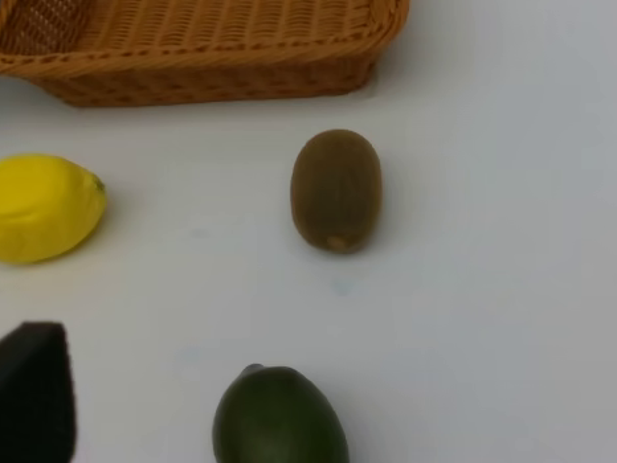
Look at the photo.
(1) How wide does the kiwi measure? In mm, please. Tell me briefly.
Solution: The kiwi: about 52 mm.
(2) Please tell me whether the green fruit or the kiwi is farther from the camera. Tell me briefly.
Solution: That would be the kiwi.
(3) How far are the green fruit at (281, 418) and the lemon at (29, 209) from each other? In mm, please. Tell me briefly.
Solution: Around 199 mm, point to point.
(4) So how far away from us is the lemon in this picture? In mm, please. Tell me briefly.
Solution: Estimated at 450 mm.
